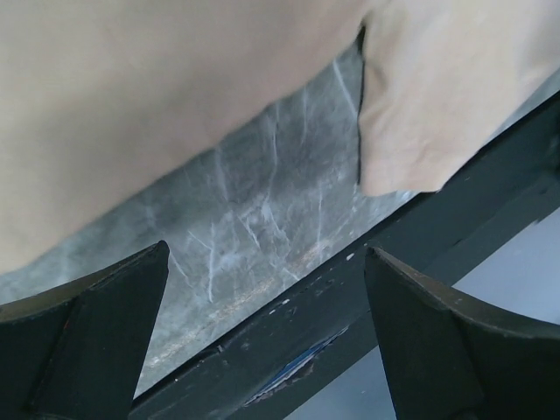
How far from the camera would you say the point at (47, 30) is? About 0.111 meters.
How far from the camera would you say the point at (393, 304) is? About 0.111 meters.
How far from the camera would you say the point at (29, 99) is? About 0.118 meters.
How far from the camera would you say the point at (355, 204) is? About 0.212 meters.
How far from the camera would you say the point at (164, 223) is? About 0.163 meters.
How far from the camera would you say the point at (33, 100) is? About 0.118 meters.
